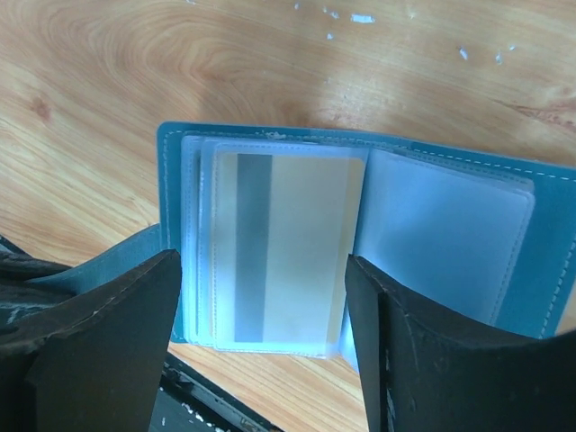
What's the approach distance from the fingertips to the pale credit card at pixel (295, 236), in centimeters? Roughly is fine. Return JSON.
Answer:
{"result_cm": 1}
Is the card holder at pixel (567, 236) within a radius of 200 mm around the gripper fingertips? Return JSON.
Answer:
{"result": true}
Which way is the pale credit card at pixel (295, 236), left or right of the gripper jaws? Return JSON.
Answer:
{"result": "right"}
